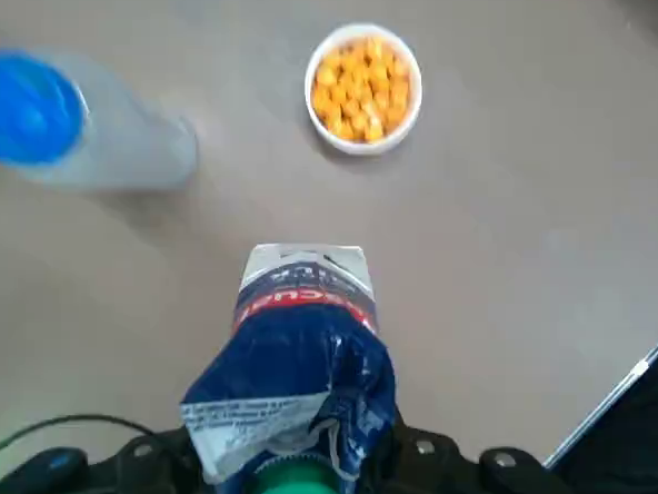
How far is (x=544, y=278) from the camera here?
530 millimetres

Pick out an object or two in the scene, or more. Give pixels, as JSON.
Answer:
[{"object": "milk carton", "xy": [293, 372]}]

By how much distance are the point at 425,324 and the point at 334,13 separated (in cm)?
37.4

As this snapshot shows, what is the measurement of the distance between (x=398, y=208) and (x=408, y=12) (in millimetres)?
217

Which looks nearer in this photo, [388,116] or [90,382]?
[388,116]

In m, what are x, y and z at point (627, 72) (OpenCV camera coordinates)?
(0.350, -0.204, 0.501)

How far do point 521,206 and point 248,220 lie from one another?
1.072 feet

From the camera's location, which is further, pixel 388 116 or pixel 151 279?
pixel 151 279

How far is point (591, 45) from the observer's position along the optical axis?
495mm

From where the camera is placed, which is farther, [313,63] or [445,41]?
[445,41]

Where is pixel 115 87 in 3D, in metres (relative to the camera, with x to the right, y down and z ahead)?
(-0.153, -0.114, 0.308)

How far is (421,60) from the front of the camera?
19.18 inches

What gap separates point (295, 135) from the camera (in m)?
0.491

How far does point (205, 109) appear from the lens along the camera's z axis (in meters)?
0.482

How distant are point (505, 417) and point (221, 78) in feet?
1.784

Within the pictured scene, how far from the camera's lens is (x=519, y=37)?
490 mm

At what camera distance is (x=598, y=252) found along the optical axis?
1.737ft

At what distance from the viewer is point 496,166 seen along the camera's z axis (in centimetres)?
50.8
